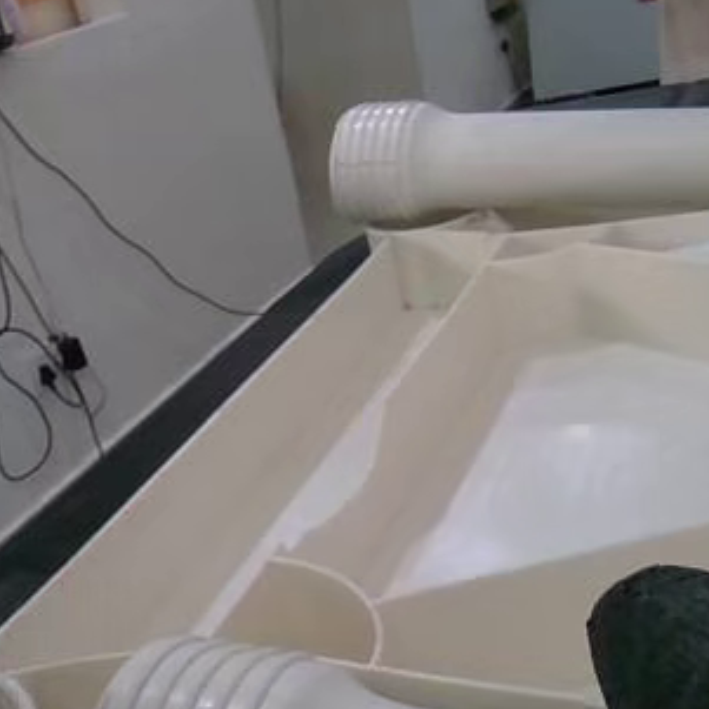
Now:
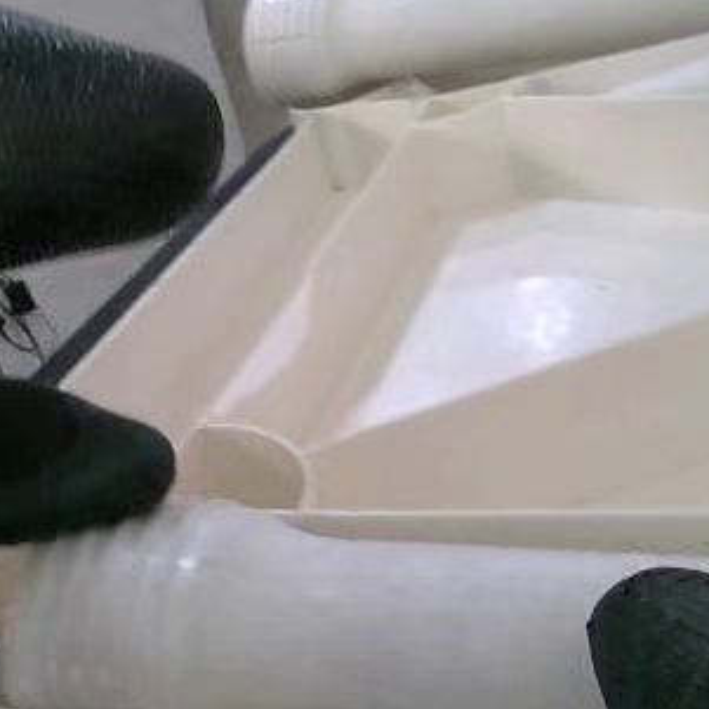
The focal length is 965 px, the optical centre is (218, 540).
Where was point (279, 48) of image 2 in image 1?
[362, 172]
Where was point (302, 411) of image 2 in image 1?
[365, 541]
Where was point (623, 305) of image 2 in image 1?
[688, 467]
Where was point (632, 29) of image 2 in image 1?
out of view
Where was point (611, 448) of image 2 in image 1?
hidden
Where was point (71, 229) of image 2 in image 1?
moved
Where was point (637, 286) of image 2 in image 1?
[703, 449]
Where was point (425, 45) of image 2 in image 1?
[505, 183]
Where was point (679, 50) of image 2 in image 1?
out of view
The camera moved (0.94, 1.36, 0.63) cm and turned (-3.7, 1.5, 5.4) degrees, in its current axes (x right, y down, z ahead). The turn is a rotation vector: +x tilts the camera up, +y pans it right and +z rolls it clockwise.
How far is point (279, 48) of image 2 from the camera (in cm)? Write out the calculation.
Same point in image 1: (362, 172)
Lens distortion: small
Without the rotation = (362, 172) rotated by (3.7, -1.5, -5.4) degrees = (301, 89)
Shift in y = 89 - 48 = 41 px
Pixels from centre = 89 - 540 = -451 px
Depth = (focal length · move down - pixels from centre · move ahead) / shift = (965 · 1.36 - (-451) · 0.63) / 41 = (1312.4 - (-284.13)) / 41 = 1596.53 / 41 = 38.9 cm
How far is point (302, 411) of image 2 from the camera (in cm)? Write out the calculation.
Same point in image 1: (365, 541)
Lens distortion: small
Without the rotation = (365, 541) rotated by (3.7, -1.5, -5.4) degrees = (336, 466)
Shift in y = 466 - 411 = 55 px
Pixels from centre = 466 - 540 = -74 px
Depth = (focal length · move down - pixels from centre · move ahead) / shift = (965 · 1.36 - (-74) · 0.63) / 55 = (1312.4 - (-46.62)) / 55 = 1359.02 / 55 = 24.7 cm
